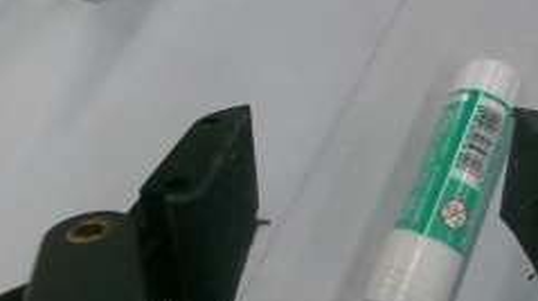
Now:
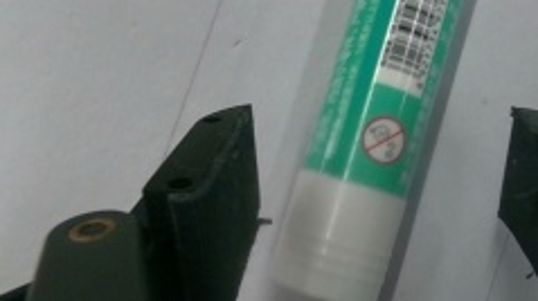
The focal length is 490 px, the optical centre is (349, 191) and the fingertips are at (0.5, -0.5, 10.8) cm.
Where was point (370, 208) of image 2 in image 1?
[440, 257]
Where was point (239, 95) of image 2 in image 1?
[346, 180]
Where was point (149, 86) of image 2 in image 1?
[283, 165]
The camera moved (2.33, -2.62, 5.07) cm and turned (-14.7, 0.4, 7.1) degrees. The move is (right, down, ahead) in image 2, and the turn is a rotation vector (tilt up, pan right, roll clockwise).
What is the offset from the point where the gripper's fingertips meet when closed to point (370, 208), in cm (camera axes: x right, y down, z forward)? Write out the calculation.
Match in image 1: (440, 257)
Lens distortion: small
Without the rotation = (440, 257) rotated by (14.7, -0.4, -7.1) degrees = (436, 119)
Parallax in y = 119 − 208 = -89 px
Pixels from centre = 119 − 191 = -72 px
Depth = (focal length × move down − pixels from centre × move ahead) / parallax = (490 × (-2.62) − (-72) × 5.07) / (-89) = (-1283.8 − (-365.04)) / (-89) = -918.76 / (-89) = 10.3 cm
Right of the camera = (x − centre x) × depth / focal length = (370 − 349) × 10.3 / 490 = 0.4 cm
Down from the camera = (y − centre y) × depth / focal length = (208 − 191) × 10.3 / 490 = 0.4 cm
From the fingertips = (right, down, depth) − fingertips = (0.4, 0.4, 10.3) − (0.5, -0.5, 10.8) = (-0.1, 0.9, -0.5) cm
Would closing now pinch that exact spot? yes
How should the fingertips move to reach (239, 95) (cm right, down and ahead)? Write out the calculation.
Match in image 1: (346, 180)
Lens distortion: small
Without the rotation = (346, 180) rotated by (14.7, -0.4, -7.1) degrees = (333, 52)
Parallax in x = 333 − 239 = 94 px
Pixels from centre = 333 − 349 = -16 px
Depth = (focal length × move right − pixels from centre × move ahead) / parallax = (490 × 2.33 − (-16) × 5.07) / 94 = (1141.7 − (-81.12)) / 94 = 1222.82 / 94 = 13.0 cm
Right of the camera = (x − centre x) × depth / focal length = (239 − 349) × 13.0 / 490 = -2.9 cm
Down from the camera = (y − centre y) × depth / focal length = (95 − 191) × 13.0 / 490 = -2.5 cm
From the fingertips = (right, down, depth) − fingertips = (-2.9, -2.5, 13.0) − (0.5, -0.5, 10.8) = (-3.4, -2.0, 2.2) cm
Would closing now pinch that exact spot? no
